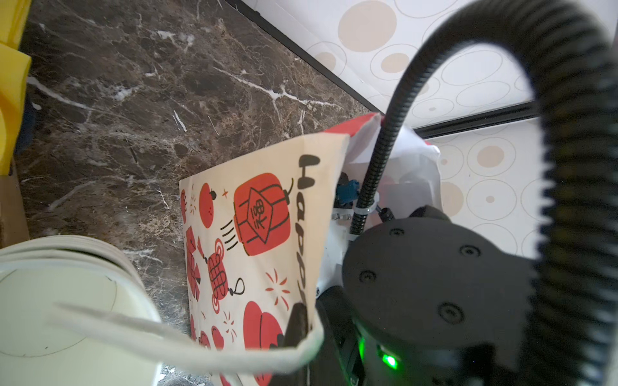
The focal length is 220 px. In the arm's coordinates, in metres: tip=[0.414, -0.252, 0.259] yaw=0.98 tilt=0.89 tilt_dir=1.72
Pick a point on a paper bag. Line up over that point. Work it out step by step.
Paper bag: pixel (253, 241)
Going straight down, the gripper lands at: (238, 280)
Error right in the image ≈ 0.001 m
Error up in the image ≈ 0.026 m
Image right, in the arm's axes = (cos(yaw), sin(yaw)) = (cos(0.98), sin(0.98)) = (0.557, 0.830)
Image up, in the arm's axes = (-sin(yaw), cos(yaw)) = (-0.830, 0.557)
Move = error right × image right + error up × image up = 0.001 × (0.557, 0.830) + 0.026 × (-0.830, 0.557) = (-0.021, 0.015) m
Goal = tip + move = (0.414, -0.252) + (-0.021, 0.015) = (0.393, -0.237) m
Length of the move = √((-0.021)² + 0.015²) = 0.026 m
Lined up before the move (within 0.02 m)? 0.026 ≥ 0.02, so no
